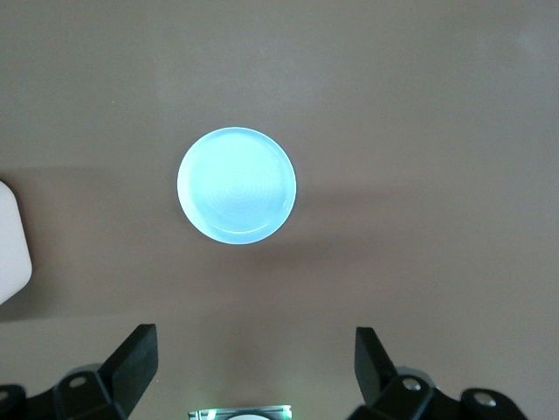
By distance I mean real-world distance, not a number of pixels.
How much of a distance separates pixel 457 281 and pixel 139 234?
1.828 ft

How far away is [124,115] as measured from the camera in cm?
51.4

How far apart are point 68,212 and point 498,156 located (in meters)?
0.707

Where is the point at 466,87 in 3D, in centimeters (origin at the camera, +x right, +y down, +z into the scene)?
(28.8, -19.2, 52.1)

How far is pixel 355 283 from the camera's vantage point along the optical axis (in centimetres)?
59.3

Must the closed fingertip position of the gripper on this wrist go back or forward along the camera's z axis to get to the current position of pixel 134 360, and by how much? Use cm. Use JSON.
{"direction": "back", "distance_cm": 3.7}

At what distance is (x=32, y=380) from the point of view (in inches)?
24.34

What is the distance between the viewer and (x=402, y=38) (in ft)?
1.646

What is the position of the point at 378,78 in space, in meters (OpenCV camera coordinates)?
(0.148, -0.203, 0.514)

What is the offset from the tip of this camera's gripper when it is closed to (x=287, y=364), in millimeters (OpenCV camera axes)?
(22, 225, 464)

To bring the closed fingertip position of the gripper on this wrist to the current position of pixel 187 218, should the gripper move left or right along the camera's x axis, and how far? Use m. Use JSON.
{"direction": "left", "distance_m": 0.144}

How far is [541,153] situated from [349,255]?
35.5cm

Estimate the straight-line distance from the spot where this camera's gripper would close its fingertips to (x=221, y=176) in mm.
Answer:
399

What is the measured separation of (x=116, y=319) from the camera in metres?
0.595

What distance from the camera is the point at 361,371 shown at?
0.136 meters

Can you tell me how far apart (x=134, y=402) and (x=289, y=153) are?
448mm

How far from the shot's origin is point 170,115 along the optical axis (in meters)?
0.517

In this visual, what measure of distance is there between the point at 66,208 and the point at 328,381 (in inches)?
21.85

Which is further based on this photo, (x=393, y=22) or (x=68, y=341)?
(x=68, y=341)

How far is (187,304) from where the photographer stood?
592 millimetres

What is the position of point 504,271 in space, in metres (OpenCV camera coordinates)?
(0.397, 0.107, 0.597)

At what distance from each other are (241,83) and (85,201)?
1.031 ft

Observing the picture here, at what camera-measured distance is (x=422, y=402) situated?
96 mm

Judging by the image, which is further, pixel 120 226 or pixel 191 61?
pixel 120 226

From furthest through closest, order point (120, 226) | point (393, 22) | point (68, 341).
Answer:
1. point (68, 341)
2. point (120, 226)
3. point (393, 22)

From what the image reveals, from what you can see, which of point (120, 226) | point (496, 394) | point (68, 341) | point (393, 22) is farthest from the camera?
point (68, 341)

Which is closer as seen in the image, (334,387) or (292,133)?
(292,133)
